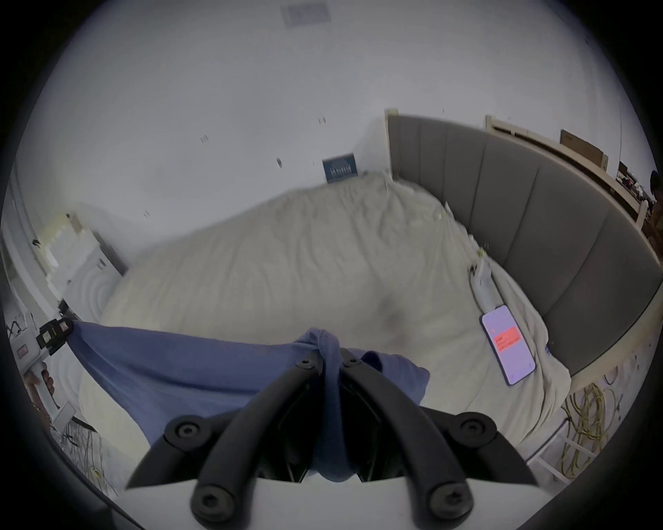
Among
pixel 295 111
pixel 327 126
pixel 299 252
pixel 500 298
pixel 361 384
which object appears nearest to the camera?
pixel 361 384

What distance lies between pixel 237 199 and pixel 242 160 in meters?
0.234

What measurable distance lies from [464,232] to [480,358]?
0.328 m

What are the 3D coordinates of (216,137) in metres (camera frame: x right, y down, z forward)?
(-0.594, -0.663, 0.758)

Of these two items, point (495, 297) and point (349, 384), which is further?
point (495, 297)

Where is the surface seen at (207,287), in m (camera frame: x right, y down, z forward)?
(-0.431, 0.078, 0.589)

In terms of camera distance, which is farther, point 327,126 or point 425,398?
point 327,126

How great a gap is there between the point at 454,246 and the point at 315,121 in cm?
86.9

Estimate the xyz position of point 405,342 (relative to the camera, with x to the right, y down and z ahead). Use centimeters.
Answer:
(14.2, 14.9, 34.6)

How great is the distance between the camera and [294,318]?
17.43 inches

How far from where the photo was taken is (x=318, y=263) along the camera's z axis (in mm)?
550

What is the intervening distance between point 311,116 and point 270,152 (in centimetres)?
28.2

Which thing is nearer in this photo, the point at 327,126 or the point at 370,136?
the point at 327,126

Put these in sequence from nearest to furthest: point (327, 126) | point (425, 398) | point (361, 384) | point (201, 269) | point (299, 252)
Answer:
point (361, 384) < point (425, 398) < point (299, 252) < point (201, 269) < point (327, 126)

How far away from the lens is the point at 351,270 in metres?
0.502

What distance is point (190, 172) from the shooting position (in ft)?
2.743

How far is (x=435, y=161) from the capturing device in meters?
0.531

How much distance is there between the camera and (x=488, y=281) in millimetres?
352

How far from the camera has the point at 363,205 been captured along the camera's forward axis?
2.345 feet

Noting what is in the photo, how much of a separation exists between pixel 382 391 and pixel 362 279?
41.4 cm

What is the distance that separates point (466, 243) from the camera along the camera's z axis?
43.7cm

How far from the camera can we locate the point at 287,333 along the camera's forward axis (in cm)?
41.7

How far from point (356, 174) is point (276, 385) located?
113.6 centimetres
